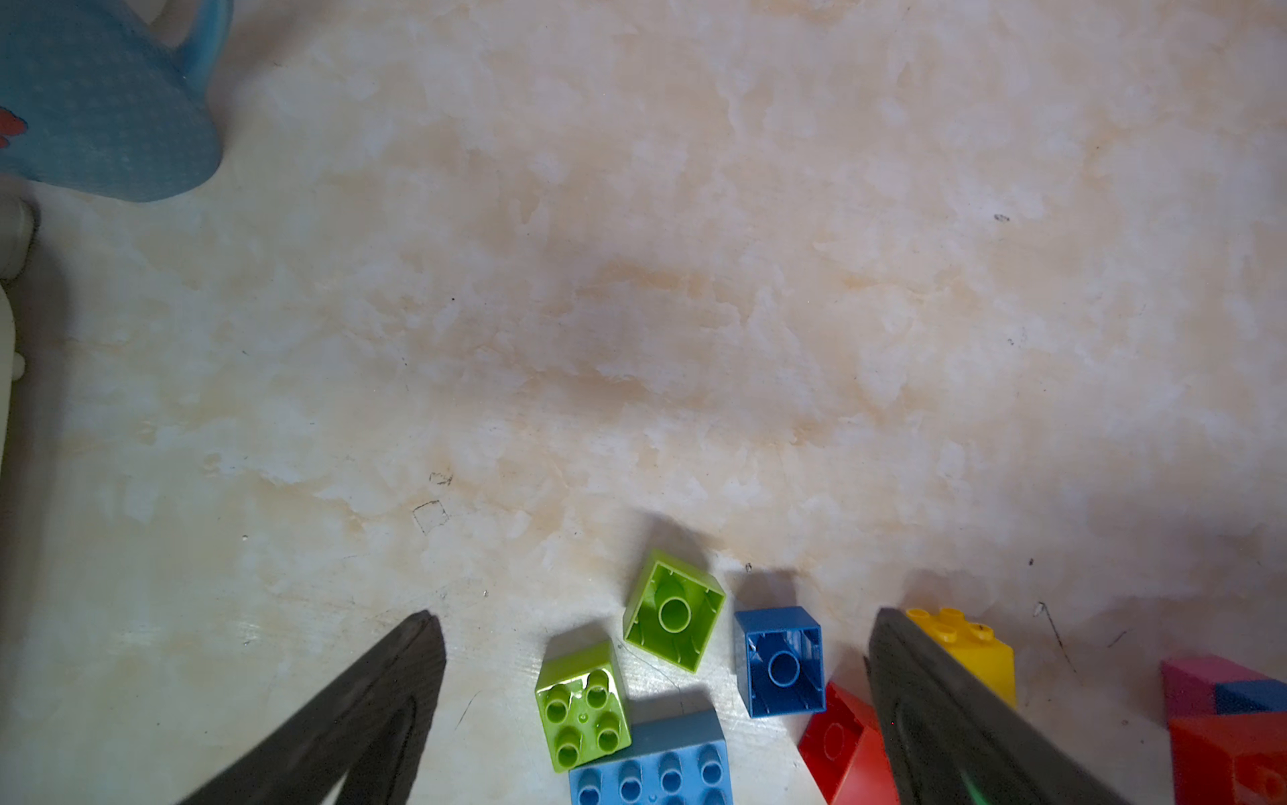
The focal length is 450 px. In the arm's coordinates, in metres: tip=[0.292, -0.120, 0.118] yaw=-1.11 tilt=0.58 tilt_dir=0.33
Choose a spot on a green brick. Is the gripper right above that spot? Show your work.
Green brick: at (578, 685)
Going straight down, the gripper lands at: (627, 533)
Error right in the picture ≈ -0.021 m
Error up in the picture ≈ -0.051 m
Picture right, in the arm's axes = (cos(yaw), sin(yaw)) = (cos(-1.11), sin(-1.11)) = (0.445, -0.896)
Picture up, in the arm's axes = (-sin(yaw), cos(yaw)) = (0.896, 0.445)
Move = error right × picture right + error up × picture up = -0.021 × (0.445, -0.896) + (-0.051) × (0.896, 0.445) = (-0.055, -0.004) m
Goal = tip + move = (0.292, -0.120) + (-0.055, -0.004) = (0.237, -0.124) m
Length of the move = √((-0.055)² + (-0.004)²) = 0.055 m
Lined up (within 0.02 m)? 0.055 ≥ 0.02, so no
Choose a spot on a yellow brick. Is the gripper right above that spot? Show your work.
Yellow brick: at (967, 641)
Going straight down, the gripper lands at: (627, 533)
Error right in the picture ≈ 0.137 m
Error up in the picture ≈ -0.038 m
Picture right, in the arm's axes = (cos(yaw), sin(yaw)) = (cos(-1.11), sin(-1.11)) = (0.445, -0.896)
Picture up, in the arm's axes = (-sin(yaw), cos(yaw)) = (0.896, 0.445)
Move = error right × picture right + error up × picture up = 0.137 × (0.445, -0.896) + (-0.038) × (0.896, 0.445) = (0.027, -0.140) m
Goal = tip + move = (0.292, -0.120) + (0.027, -0.140) = (0.319, -0.260) m
Length of the move = √(0.027² + (-0.140)²) = 0.143 m
Lined up (within 0.02 m)? 0.143 ≥ 0.02, so no
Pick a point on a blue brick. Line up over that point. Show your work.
Blue brick: at (672, 769)
Going straight down, the gripper lands at: (627, 533)
Error right in the picture ≈ 0.016 m
Error up in the picture ≈ -0.080 m
Picture right, in the arm's axes = (cos(yaw), sin(yaw)) = (cos(-1.11), sin(-1.11)) = (0.445, -0.896)
Picture up, in the arm's axes = (-sin(yaw), cos(yaw)) = (0.896, 0.445)
Move = error right × picture right + error up × picture up = 0.016 × (0.445, -0.896) + (-0.080) × (0.896, 0.445) = (-0.065, -0.050) m
Goal = tip + move = (0.292, -0.120) + (-0.065, -0.050) = (0.227, -0.170) m
Length of the move = √((-0.065)² + (-0.050)²) = 0.082 m
Lined up to begin with (within 0.02 m)? 0.082 ≥ 0.02, so no
